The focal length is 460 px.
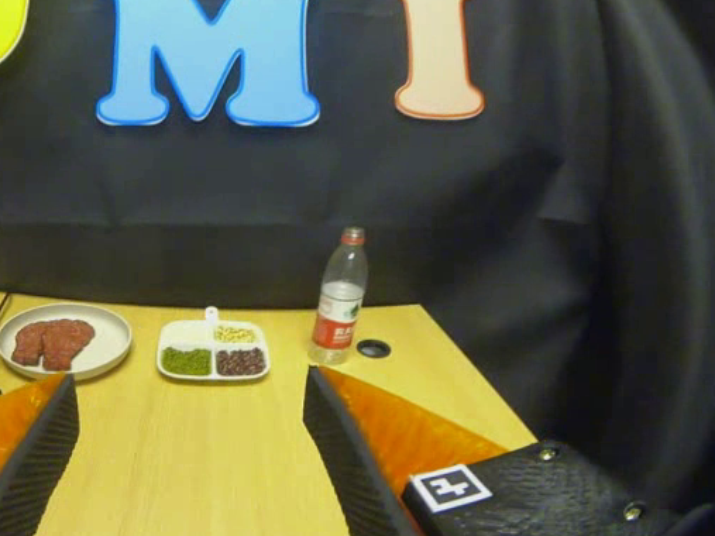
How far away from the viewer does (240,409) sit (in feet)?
1.79

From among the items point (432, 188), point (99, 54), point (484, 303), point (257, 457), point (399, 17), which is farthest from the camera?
point (484, 303)

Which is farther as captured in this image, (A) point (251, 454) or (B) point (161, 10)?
(B) point (161, 10)

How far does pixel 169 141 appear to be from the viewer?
0.62m

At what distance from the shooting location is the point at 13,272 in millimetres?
625

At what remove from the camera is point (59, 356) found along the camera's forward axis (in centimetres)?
51.6

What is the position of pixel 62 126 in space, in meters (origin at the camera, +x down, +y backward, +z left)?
(-0.243, -0.555, 0.443)

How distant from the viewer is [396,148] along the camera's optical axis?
736mm

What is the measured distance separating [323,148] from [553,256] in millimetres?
514

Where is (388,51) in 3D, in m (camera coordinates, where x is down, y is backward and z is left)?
(-0.387, -0.671, -0.075)

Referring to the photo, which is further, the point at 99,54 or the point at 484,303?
the point at 484,303

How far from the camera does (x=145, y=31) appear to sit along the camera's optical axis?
541mm

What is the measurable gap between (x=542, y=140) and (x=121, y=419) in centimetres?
85.5

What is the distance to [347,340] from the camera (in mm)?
658

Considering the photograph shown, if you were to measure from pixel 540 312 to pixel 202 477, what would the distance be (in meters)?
0.72

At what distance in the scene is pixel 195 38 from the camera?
0.57 metres

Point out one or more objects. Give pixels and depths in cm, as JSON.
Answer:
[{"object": "divided dish", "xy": [213, 350], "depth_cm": 62.9}, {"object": "plate", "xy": [64, 339], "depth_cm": 55.0}, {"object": "bottle", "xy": [339, 295], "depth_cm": 62.1}]

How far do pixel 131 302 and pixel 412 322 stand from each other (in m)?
0.50
